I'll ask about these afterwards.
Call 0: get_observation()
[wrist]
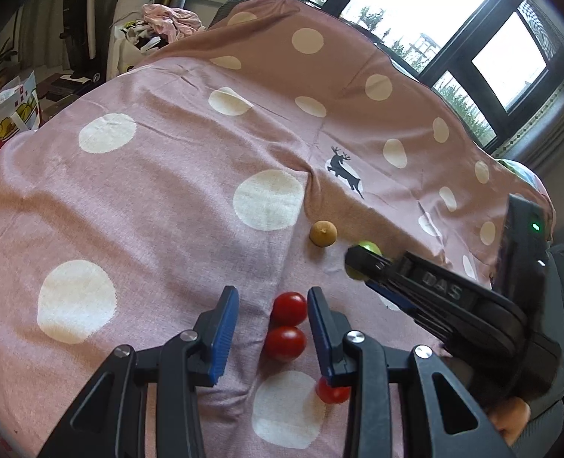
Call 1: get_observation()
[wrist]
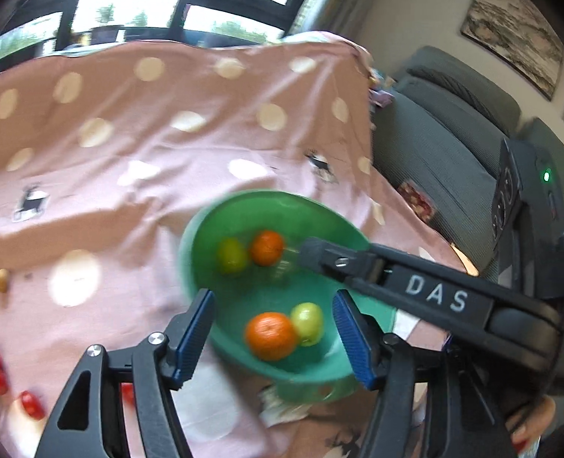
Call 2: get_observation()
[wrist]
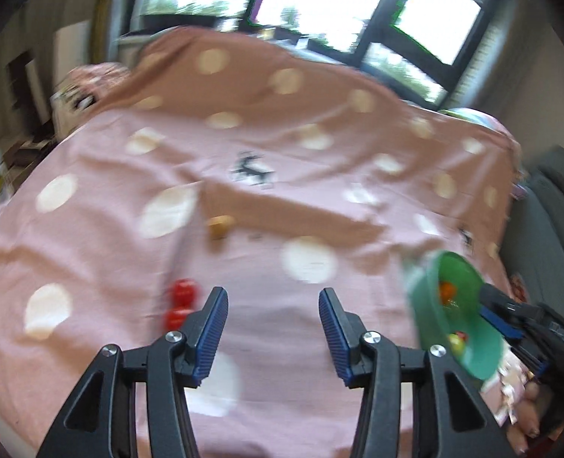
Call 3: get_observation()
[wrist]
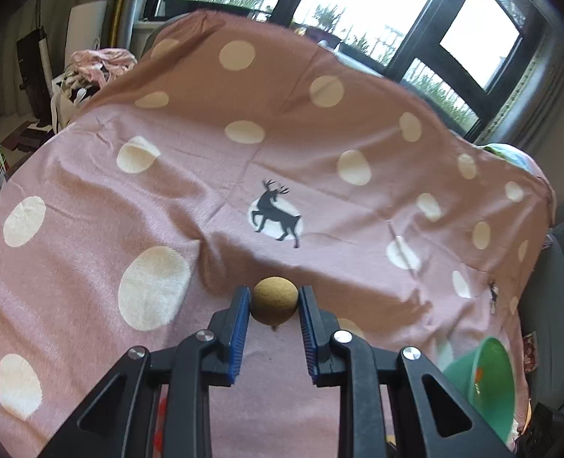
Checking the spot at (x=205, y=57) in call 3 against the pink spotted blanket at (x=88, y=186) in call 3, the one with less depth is the pink spotted blanket at (x=88, y=186) in call 3.
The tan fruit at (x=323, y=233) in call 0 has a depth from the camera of 22.2 cm.
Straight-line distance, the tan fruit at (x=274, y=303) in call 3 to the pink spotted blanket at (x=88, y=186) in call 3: 24.4 cm.
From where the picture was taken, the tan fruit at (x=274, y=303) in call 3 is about 10.9 cm away.
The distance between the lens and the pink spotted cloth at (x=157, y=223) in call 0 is 16.6 cm.
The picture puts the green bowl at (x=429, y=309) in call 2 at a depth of 20.7 cm.
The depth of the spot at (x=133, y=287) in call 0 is 13.4 cm.
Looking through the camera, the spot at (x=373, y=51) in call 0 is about 37.4 cm away.
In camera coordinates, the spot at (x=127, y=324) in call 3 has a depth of 13.1 cm.
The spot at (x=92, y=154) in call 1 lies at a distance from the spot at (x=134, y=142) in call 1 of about 8.5 cm.
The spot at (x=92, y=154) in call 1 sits 28.5 cm from the camera.
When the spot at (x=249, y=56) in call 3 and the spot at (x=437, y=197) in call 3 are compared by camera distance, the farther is the spot at (x=437, y=197) in call 3.
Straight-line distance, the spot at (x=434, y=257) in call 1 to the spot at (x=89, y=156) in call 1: 80.0 cm.
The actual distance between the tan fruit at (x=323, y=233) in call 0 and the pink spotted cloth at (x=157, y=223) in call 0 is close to 15.2 cm.
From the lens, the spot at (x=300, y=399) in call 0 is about 14.2 cm away.
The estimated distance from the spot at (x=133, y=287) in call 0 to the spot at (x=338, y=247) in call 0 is 20.4 cm.
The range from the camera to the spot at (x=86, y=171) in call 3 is 19.6 cm.
